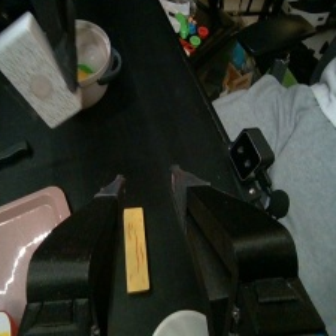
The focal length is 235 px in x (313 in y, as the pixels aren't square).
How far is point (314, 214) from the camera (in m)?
0.362
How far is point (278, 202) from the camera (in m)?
0.281
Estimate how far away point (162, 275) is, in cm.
28.6
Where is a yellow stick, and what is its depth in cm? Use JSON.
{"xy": [134, 248], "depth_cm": 28.3}
